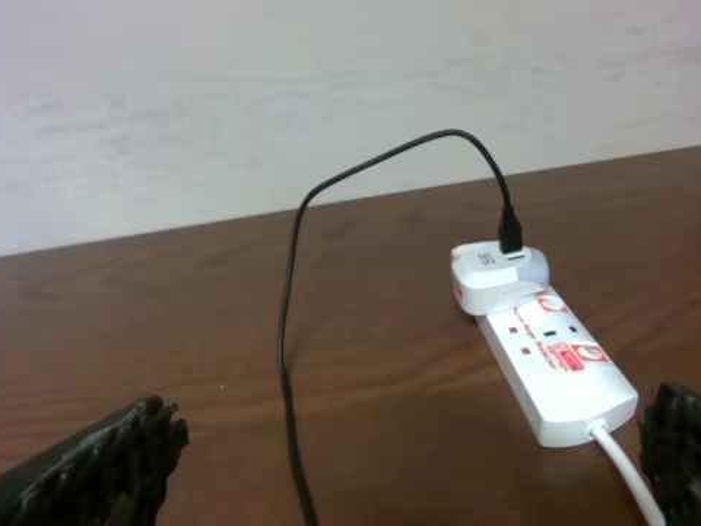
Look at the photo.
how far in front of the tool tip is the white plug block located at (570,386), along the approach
Around 6.1 inches to go.
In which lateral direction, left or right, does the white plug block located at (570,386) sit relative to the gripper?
Right for the white plug block located at (570,386).
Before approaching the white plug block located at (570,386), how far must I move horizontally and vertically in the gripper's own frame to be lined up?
It's 4.0 inches right and 4.5 inches down.
